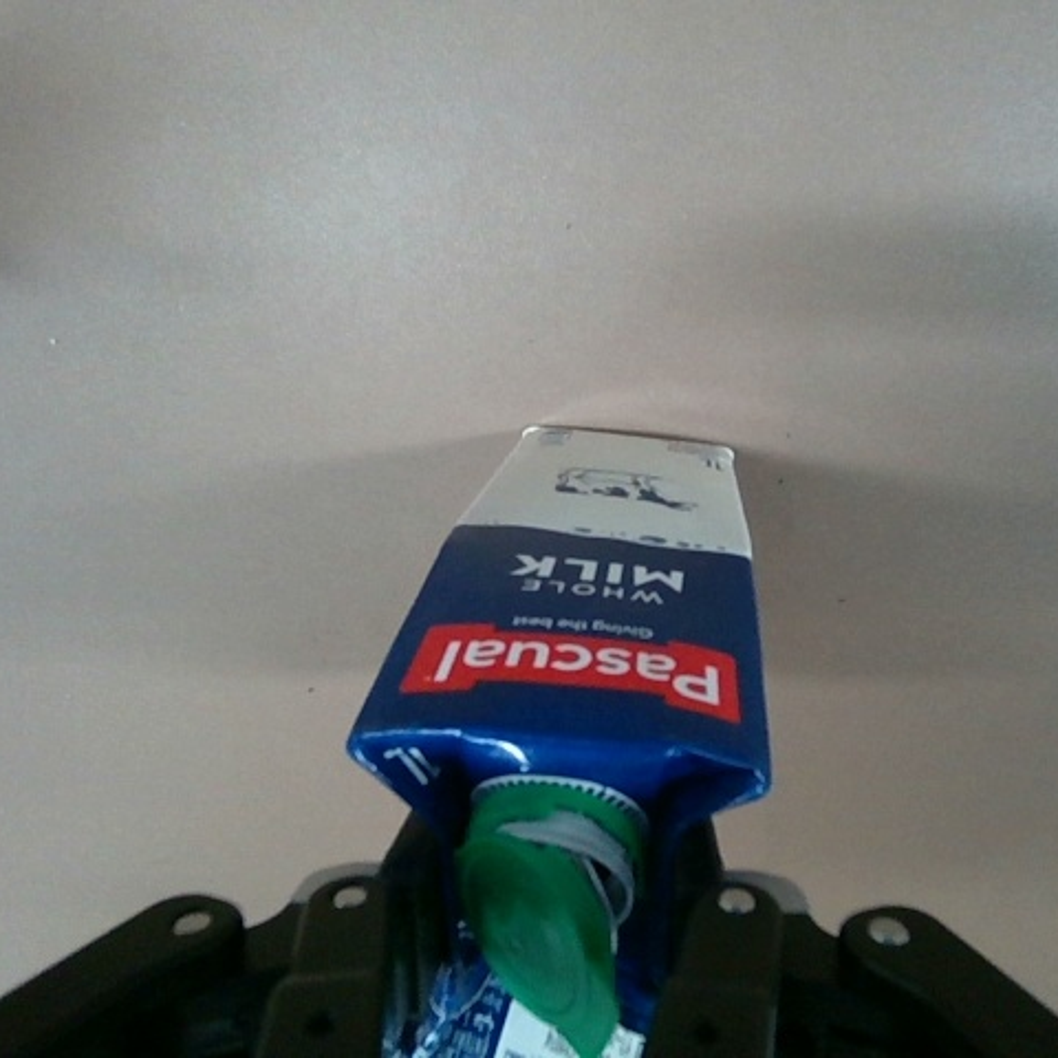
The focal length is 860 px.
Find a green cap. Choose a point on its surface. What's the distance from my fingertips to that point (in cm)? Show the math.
Where the fingertips would meet: at (563, 861), depth ~ 16.4 cm
Green cap: at (545, 918), depth ~ 12.3 cm
Ahead = object depth - fingertip depth = 12.3 - 16.4 = -4.1 cm
Right of the fingertips ~ 0.0 cm
Down from the fingertips ~ -0.8 cm
Distance = sqrt(ahead**2 + right**2 + down**2) = sqrt((-4.1)**2 + 0.0**2 + (-0.8)**2) = 4.2 cm
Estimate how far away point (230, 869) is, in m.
0.387
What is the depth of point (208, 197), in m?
0.288
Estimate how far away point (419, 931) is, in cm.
12.6
